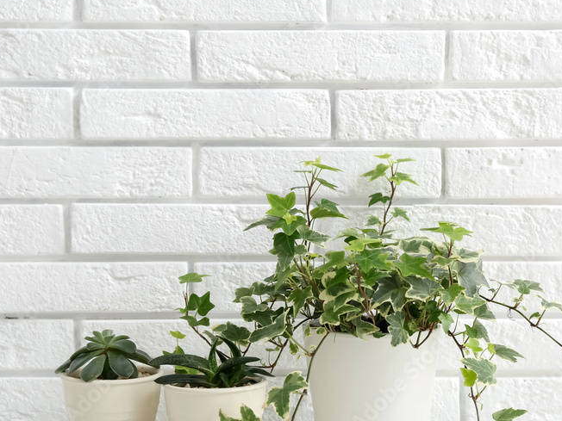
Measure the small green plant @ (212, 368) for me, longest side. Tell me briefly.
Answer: It measures roughly 9.7 cm.
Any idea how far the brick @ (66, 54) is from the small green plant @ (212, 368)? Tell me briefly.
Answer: Around 33.8 cm, point to point.
